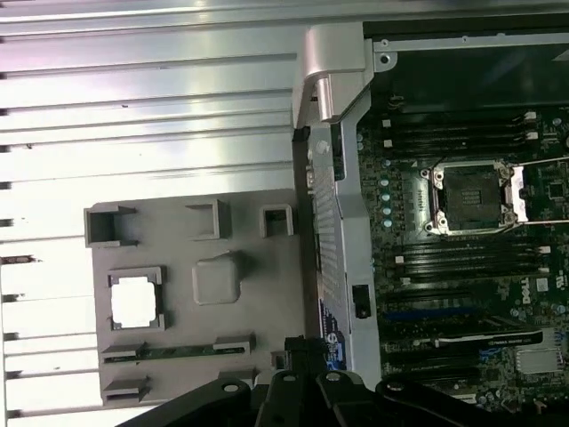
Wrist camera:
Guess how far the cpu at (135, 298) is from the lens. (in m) ~0.348 m
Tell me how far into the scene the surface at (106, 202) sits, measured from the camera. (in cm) ~34.9 cm
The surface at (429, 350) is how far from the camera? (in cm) ~35.2 cm
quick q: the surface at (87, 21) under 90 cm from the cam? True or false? true
